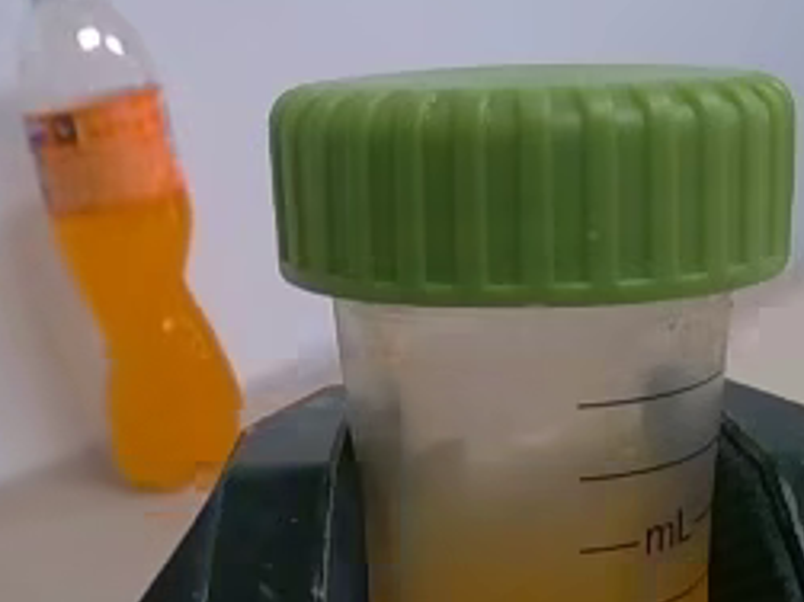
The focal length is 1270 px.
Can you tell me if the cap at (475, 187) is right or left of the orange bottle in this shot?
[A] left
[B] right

[B] right

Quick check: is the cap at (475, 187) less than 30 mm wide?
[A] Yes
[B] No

[A] Yes

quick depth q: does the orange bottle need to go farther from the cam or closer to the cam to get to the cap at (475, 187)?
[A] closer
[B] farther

[A] closer

